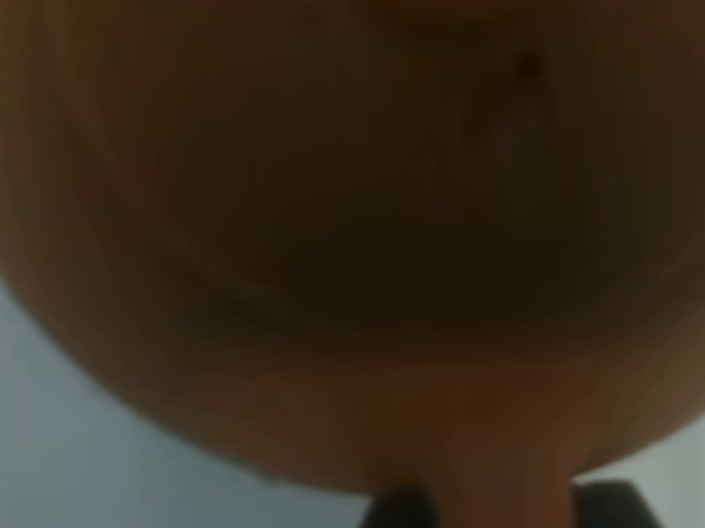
more distant of the point at (x=440, y=480) / the point at (x=12, y=417) ... The point at (x=12, y=417).
range to the point at (x=108, y=443) ... 0.201 m.
the point at (x=305, y=43) z distance from camera ... 0.126 m.
measured depth of the point at (x=275, y=1) ... 0.125 m.
the point at (x=440, y=480) to the point at (x=108, y=443) straight line ... 0.099 m.
the point at (x=261, y=26) distance to camera ... 0.125 m.
